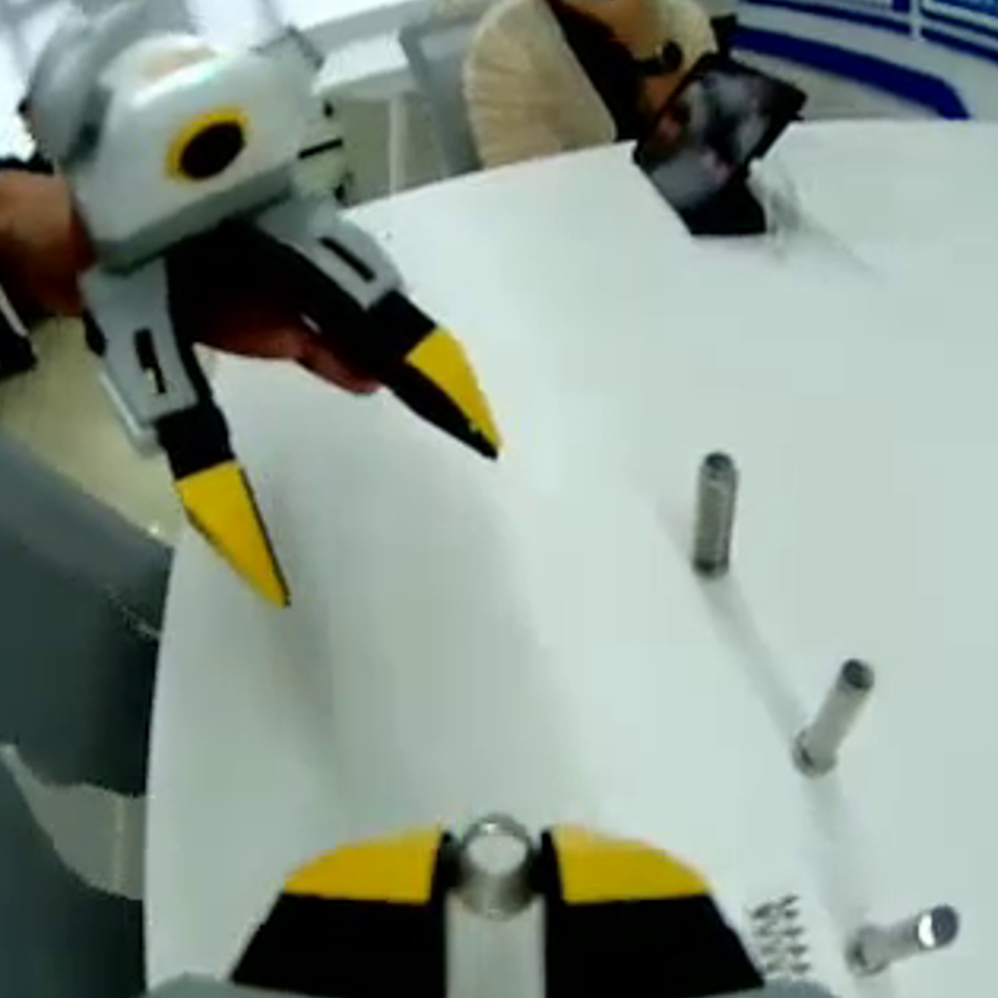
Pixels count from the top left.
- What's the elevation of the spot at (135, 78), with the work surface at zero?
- 22.5cm
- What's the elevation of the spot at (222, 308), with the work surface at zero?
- 13.0cm
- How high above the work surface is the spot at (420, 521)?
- 0.0cm
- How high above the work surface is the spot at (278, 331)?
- 11.4cm
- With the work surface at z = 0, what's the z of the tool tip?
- 8.9cm
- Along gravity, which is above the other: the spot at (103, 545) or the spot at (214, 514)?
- the spot at (214, 514)
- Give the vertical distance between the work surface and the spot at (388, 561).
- 0.0cm
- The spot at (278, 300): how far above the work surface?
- 12.4cm
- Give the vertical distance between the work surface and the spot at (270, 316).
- 12.0cm
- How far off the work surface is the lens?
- 22.2cm
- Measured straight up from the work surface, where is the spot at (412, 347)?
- 10.7cm
